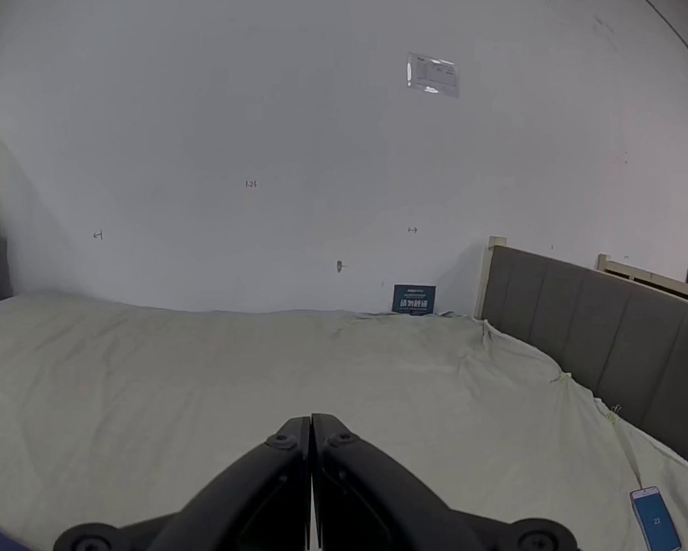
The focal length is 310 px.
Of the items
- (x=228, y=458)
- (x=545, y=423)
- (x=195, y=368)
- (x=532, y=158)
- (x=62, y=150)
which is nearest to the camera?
(x=228, y=458)

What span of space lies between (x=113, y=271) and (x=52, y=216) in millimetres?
410

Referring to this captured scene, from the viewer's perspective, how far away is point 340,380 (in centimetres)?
68.0

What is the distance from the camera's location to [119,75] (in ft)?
2.841

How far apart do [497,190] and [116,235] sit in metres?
1.550

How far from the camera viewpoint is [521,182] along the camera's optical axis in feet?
3.970

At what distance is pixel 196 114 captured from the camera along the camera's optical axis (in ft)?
3.173

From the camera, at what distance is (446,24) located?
1020mm

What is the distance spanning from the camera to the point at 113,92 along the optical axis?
0.878 m

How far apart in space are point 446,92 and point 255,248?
971 mm

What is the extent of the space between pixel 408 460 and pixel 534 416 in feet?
1.014

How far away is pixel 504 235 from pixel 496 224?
2.69 inches

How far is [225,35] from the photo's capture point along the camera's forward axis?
91.1 cm

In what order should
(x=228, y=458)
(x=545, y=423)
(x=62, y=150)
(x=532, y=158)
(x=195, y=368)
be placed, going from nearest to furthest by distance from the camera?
(x=228, y=458) < (x=545, y=423) < (x=195, y=368) < (x=62, y=150) < (x=532, y=158)

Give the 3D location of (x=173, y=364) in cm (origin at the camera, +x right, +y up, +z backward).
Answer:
(-40.3, -21.2, -65.5)

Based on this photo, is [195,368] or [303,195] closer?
[195,368]

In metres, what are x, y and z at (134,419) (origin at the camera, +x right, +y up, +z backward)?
(-0.370, -0.258, -0.439)

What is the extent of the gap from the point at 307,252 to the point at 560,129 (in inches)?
52.54

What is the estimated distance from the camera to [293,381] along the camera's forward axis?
66.2 centimetres

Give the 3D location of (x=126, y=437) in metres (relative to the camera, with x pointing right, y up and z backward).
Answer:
(-0.357, -0.271, -0.392)

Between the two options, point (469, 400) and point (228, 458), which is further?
point (469, 400)

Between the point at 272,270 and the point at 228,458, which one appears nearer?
the point at 228,458

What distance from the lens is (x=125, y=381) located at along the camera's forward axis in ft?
1.775
